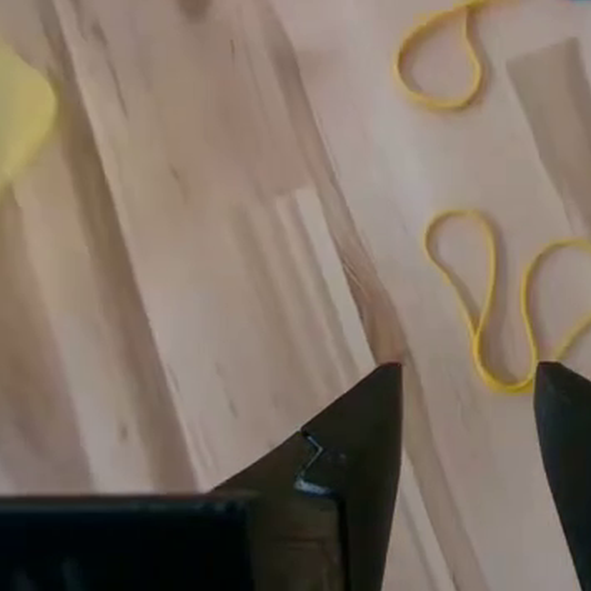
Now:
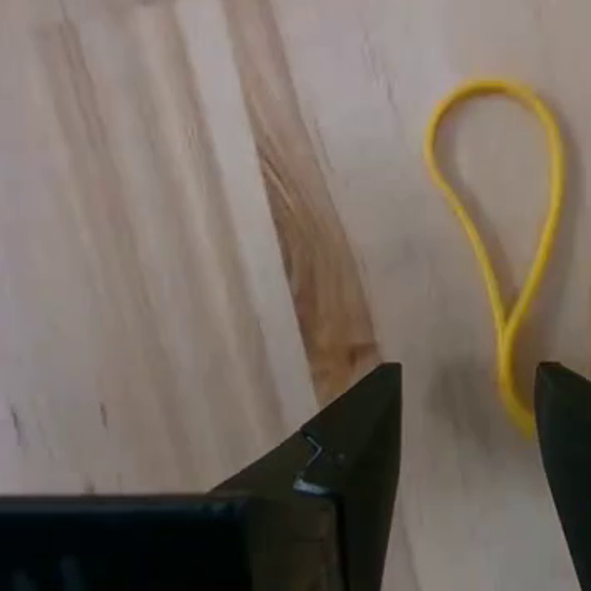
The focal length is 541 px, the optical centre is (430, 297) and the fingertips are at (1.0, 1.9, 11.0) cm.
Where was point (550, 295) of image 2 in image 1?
[497, 314]
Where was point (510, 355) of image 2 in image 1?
[479, 348]
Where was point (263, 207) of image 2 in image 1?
[346, 290]
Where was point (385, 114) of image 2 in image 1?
[401, 233]
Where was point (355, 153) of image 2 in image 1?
[387, 254]
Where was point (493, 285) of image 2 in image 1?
[466, 313]
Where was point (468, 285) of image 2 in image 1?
[454, 315]
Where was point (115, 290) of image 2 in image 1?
[276, 338]
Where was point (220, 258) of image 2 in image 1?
[327, 319]
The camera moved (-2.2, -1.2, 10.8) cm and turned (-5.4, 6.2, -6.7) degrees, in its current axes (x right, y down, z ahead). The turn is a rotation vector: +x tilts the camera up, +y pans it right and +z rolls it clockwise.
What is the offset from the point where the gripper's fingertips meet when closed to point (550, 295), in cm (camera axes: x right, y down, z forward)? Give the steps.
Same point in image 1: (497, 314)
Lens distortion: small
Without the rotation = (497, 314) rotated by (5.4, -6.2, 6.7) degrees = (439, 267)
Shift in x = 439 - 550 = -111 px
Pixels from centre = 439 - 430 = 9 px
Depth = (focal length * move right - pixels from centre * move ahead) / shift = (541 * (-2.2) - 9 * 10.8) / (-111) = (-1190.2 - 97.2) / (-111) = -1287.4 / (-111) = 11.6 cm
Right of the camera = (x - centre x) * depth / focal length = (550 - 430) * 11.6 / 541 = 2.6 cm
Down from the camera = (y - centre y) * depth / focal length = (295 - 297) * 11.6 / 541 = 0.0 cm
Offset = (right, down, depth) - fingertips = (2.6, 0.0, 11.6) - (1.0, 1.9, 11.0) = (1.6, -1.9, 0.6) cm
If I closed now, would that point be between the fingertips? maybe
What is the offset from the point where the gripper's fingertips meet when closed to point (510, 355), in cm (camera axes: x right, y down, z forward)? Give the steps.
Same point in image 1: (479, 348)
Lens distortion: small
Without the rotation = (479, 348) rotated by (5.4, -6.2, 6.7) degrees = (417, 299)
Shift in x = 417 - 510 = -93 px
Pixels from centre = 417 - 430 = -13 px
Depth = (focal length * move right - pixels from centre * move ahead) / shift = (541 * (-2.2) - (-13) * 10.8) / (-93) = (-1190.2 - (-140.4)) / (-93) = -1049.8 / (-93) = 11.3 cm
Right of the camera = (x - centre x) * depth / focal length = (510 - 430) * 11.3 / 541 = 1.7 cm
Down from the camera = (y - centre y) * depth / focal length = (355 - 297) * 11.3 / 541 = 1.2 cm
Offset = (right, down, depth) - fingertips = (1.7, 1.2, 11.3) - (1.0, 1.9, 11.0) = (0.7, -0.7, 0.3) cm
If I closed now, would that point be between the fingertips? maybe
